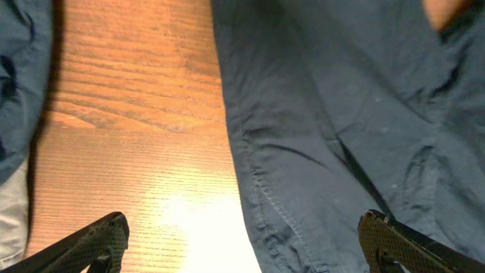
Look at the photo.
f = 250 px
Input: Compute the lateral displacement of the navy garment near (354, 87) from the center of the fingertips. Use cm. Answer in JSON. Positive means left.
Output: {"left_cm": -12.8}
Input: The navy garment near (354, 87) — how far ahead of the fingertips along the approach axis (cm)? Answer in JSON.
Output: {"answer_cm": 21.3}
